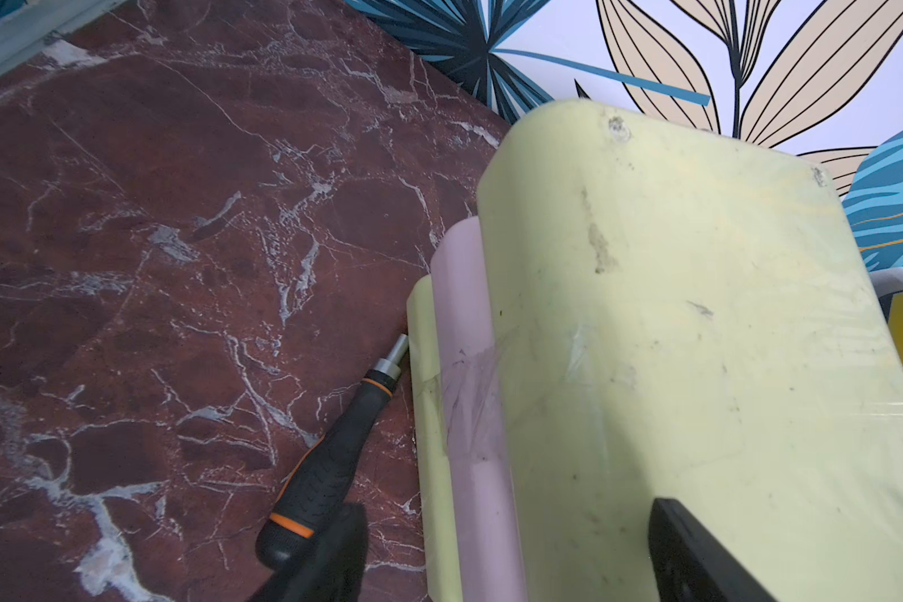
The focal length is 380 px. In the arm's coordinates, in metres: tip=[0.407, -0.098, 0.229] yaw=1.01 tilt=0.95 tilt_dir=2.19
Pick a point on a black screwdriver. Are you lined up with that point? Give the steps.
Black screwdriver: pixel (329, 467)
Going straight down, the gripper lands at: (365, 485)
Gap right in the image ~ -0.027 m
Gap up in the image ~ 0.010 m
Image right, in the arm's axes = (cos(yaw), sin(yaw)) = (cos(1.01), sin(1.01)) = (0.532, 0.847)
Image up, in the arm's axes = (-sin(yaw), cos(yaw)) = (-0.847, 0.532)
Move = gap right * image right + gap up * image up = -0.027 * (0.532, 0.847) + 0.010 * (-0.847, 0.532) = (-0.023, -0.018) m
Target = tip + move = (0.407, -0.098) + (-0.023, -0.018) = (0.384, -0.116) m
Length of the move = sqrt((-0.023)**2 + (-0.018)**2) = 0.029 m
Lined up (within 0.02 m)? 0.029 >= 0.02, so no
